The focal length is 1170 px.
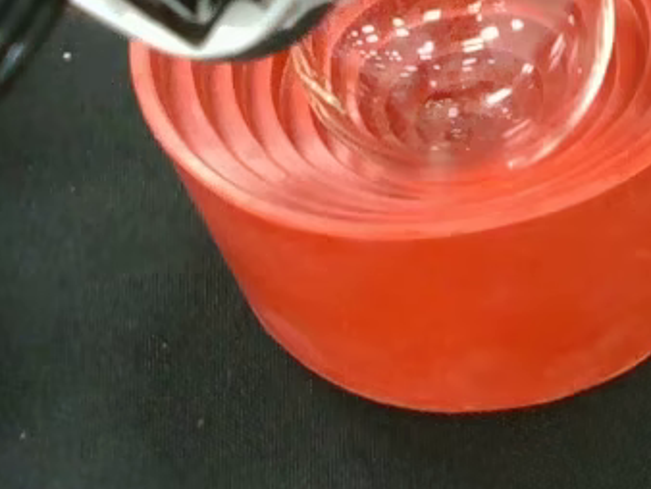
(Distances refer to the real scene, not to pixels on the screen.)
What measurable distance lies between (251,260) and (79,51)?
0.311ft

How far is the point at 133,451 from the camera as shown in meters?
0.20

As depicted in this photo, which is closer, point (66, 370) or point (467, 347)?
point (467, 347)

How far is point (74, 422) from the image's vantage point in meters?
0.20

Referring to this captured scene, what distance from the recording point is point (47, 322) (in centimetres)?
21.5

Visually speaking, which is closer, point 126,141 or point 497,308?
point 497,308

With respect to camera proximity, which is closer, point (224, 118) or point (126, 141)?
point (224, 118)

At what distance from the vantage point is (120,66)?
24.5cm

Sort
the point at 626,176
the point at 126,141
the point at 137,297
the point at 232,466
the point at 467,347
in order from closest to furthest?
the point at 626,176 → the point at 467,347 → the point at 232,466 → the point at 137,297 → the point at 126,141

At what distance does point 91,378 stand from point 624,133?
101 millimetres

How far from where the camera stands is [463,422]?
0.19 m

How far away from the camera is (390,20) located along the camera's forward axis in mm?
170

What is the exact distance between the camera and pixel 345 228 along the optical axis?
0.15 meters

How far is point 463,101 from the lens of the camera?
0.565 feet

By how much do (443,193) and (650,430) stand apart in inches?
1.97

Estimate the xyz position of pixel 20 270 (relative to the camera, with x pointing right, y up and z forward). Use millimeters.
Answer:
(-56, -5, 222)

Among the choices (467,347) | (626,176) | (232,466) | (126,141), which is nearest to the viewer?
(626,176)

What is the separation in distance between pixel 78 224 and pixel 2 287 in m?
0.02

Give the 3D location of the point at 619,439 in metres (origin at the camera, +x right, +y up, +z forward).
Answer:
(0.046, -0.031, 0.181)

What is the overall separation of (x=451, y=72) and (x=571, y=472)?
64 mm

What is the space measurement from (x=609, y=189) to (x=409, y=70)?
3.8 centimetres

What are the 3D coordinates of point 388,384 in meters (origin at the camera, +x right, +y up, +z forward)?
(0.010, -0.022, 0.183)

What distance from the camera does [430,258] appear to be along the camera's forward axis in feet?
0.50
